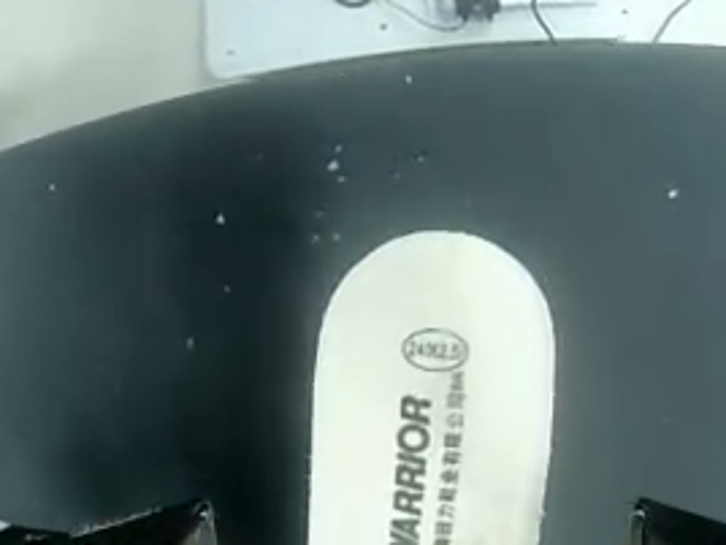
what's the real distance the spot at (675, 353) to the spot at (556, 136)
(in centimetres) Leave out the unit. 13.0
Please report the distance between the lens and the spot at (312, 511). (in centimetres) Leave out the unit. 15.4
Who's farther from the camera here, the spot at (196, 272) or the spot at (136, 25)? spot at (136, 25)
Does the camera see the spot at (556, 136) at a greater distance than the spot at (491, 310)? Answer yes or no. Yes.
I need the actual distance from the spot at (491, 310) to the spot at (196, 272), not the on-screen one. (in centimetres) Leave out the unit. 20.6
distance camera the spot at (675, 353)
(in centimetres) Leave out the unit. 26.7
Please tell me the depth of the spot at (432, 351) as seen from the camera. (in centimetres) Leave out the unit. 15.0
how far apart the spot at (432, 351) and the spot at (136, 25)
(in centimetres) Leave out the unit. 118.2
